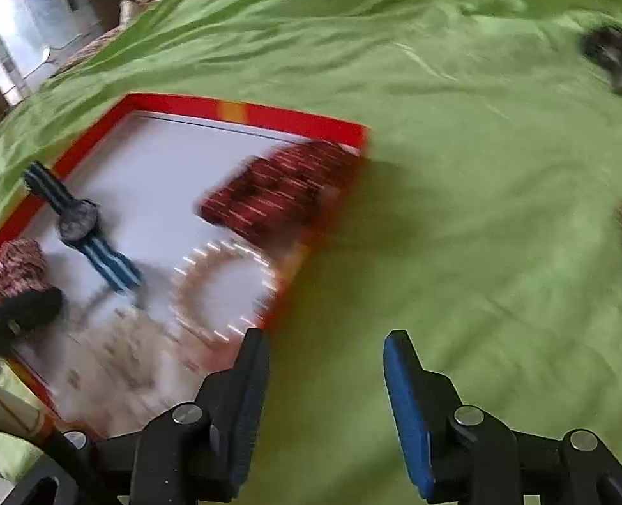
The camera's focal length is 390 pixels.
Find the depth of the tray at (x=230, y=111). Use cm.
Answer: It's about 32.0 centimeters away.
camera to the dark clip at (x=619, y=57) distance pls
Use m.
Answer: The camera is 0.273 meters from the dark clip at (x=619, y=57).
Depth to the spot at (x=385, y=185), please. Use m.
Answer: Its depth is about 0.272 meters.
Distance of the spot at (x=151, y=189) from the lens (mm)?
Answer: Roughly 296 millimeters.
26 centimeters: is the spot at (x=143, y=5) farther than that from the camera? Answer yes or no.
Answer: yes
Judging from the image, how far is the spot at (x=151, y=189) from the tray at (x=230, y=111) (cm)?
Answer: Just about 9.6 centimeters.
